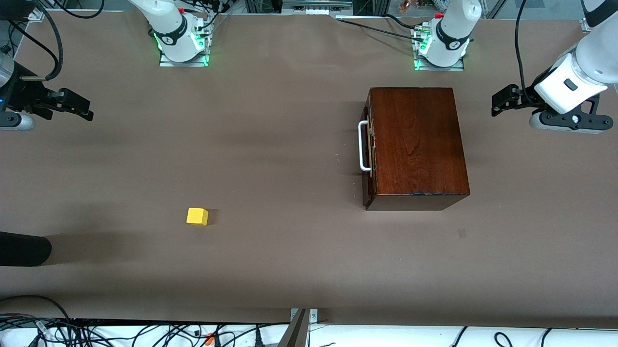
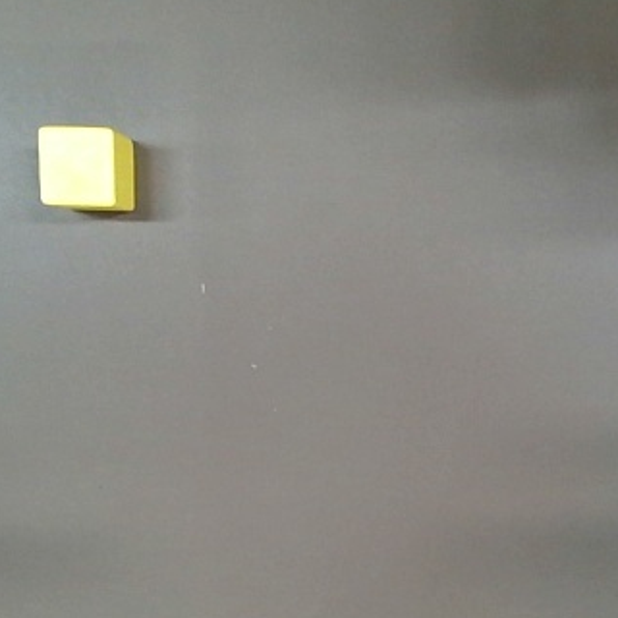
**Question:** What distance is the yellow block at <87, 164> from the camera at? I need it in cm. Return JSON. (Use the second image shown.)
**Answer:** {"answer_cm": 48.5}

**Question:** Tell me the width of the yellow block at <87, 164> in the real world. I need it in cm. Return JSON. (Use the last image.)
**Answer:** {"answer_cm": 6.4}

